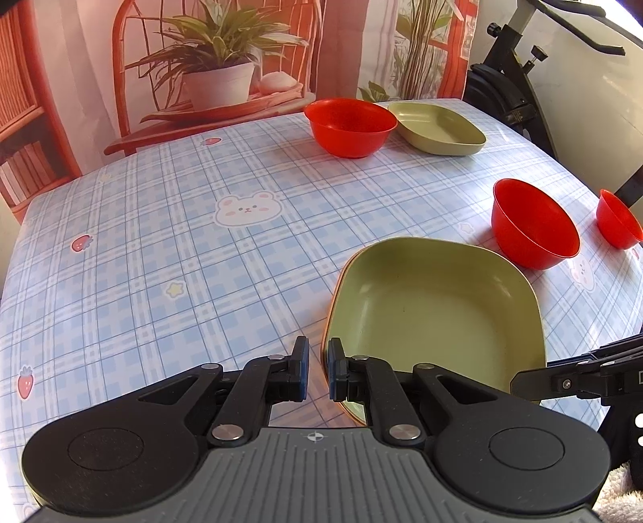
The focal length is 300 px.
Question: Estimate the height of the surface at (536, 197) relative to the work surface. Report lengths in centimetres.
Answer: 4.1 centimetres

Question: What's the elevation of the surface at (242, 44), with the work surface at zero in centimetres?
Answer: 10.7 centimetres

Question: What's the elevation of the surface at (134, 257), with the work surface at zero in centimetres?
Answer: 0.0 centimetres

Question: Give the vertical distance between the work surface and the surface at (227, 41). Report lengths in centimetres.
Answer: 11.7 centimetres

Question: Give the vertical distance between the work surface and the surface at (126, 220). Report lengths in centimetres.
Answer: 0.0 centimetres

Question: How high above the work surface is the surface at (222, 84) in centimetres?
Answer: 3.0 centimetres

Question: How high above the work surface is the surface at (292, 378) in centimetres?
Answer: 9.1 centimetres

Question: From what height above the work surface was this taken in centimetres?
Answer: 19.1 centimetres

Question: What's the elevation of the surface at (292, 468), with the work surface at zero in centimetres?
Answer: 12.9 centimetres

